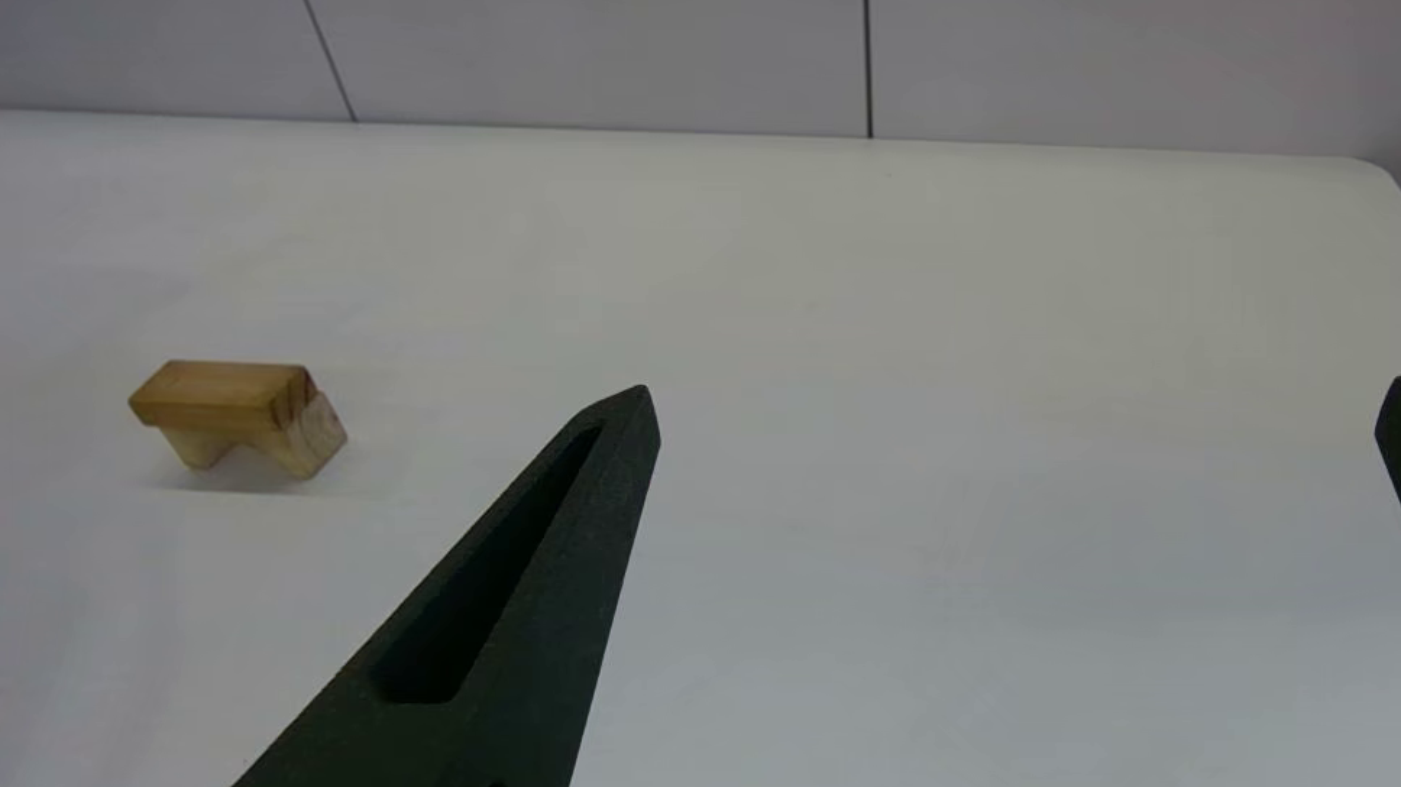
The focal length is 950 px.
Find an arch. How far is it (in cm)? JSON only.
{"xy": [240, 414], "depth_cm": 37.8}
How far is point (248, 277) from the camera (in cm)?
53.6
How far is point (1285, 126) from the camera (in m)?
0.632
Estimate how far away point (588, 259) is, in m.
0.550
